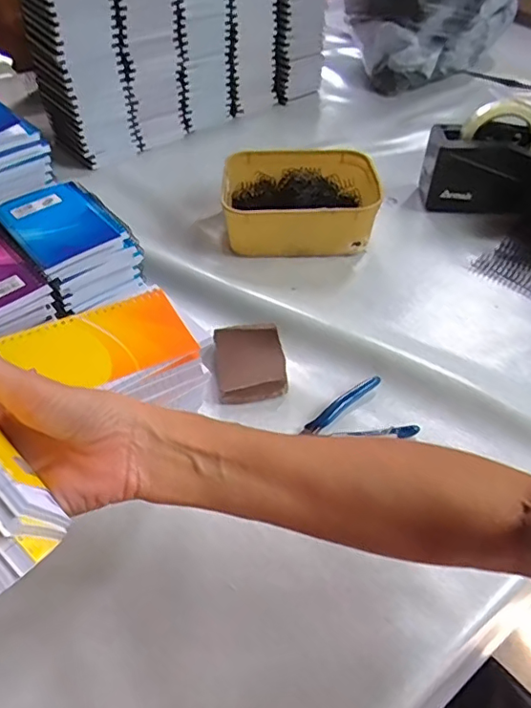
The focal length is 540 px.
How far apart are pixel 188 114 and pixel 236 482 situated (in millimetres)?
800

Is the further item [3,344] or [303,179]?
[303,179]

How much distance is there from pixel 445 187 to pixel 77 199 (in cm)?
48.1

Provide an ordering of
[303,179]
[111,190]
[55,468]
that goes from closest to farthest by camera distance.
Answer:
[55,468] → [303,179] → [111,190]

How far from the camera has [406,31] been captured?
3.406ft

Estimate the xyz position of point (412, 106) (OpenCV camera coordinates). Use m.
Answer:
(0.271, -0.458, 1.012)

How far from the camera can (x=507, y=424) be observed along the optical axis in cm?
49.4

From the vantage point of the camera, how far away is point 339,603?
38.0 centimetres

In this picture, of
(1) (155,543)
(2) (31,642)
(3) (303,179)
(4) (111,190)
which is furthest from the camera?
(4) (111,190)

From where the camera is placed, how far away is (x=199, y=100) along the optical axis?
0.924m

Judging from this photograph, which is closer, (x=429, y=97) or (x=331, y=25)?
(x=429, y=97)

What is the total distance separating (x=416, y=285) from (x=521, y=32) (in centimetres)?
112.5

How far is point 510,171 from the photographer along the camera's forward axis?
0.721m

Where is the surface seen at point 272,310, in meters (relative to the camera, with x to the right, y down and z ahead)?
(0.008, -0.048, 0.590)

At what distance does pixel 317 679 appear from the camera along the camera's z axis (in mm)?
346

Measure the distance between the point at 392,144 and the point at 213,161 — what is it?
12.54 inches

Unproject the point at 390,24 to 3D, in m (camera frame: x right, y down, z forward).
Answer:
(0.231, -0.612, 1.017)

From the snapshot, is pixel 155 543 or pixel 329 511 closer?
pixel 329 511

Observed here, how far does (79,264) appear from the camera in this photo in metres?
0.509

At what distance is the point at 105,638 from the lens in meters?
0.362

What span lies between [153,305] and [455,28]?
95.4cm

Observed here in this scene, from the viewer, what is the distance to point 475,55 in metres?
1.136
